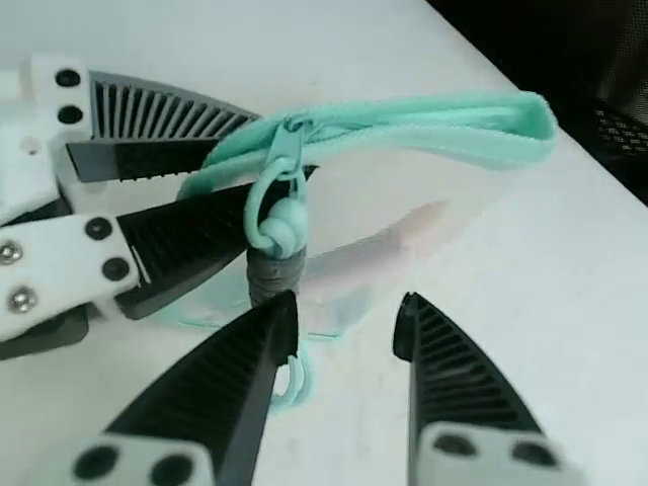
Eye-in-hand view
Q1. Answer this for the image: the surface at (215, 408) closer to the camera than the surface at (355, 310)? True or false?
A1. True.

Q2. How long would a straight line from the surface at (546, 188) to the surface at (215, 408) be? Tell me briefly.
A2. approx 40.0 centimeters

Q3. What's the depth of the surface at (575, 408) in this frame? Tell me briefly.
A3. Roughly 34.8 centimeters from the viewpoint.

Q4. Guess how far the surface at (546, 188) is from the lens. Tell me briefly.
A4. 41.6 centimeters or so.

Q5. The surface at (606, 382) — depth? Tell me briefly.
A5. Roughly 36.2 centimeters.

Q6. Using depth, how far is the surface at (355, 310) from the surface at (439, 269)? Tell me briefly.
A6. Somewhere around 7.9 centimeters.

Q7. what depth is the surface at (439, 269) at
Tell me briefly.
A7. Roughly 36.3 centimeters from the viewpoint.

